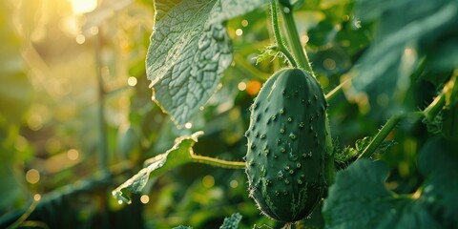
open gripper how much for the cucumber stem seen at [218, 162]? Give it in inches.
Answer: 0.2
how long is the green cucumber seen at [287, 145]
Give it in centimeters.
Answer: 10.0
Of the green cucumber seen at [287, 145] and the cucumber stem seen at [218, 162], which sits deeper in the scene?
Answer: cucumber stem
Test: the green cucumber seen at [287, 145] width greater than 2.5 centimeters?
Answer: Yes.
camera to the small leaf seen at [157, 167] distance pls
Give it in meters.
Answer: 0.773
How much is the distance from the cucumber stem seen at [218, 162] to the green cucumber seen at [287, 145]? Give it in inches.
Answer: 4.6
